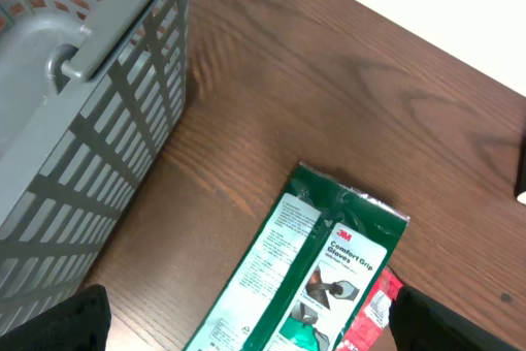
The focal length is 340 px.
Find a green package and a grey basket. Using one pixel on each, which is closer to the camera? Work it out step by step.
Green package: pixel (299, 274), depth: about 36.1 cm
Grey basket: pixel (40, 155), depth: about 15.8 cm
Depths: 15.8 < 36.1
Closer: grey basket
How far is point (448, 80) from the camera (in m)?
0.470
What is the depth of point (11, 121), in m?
0.391
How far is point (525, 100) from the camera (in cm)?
47.3
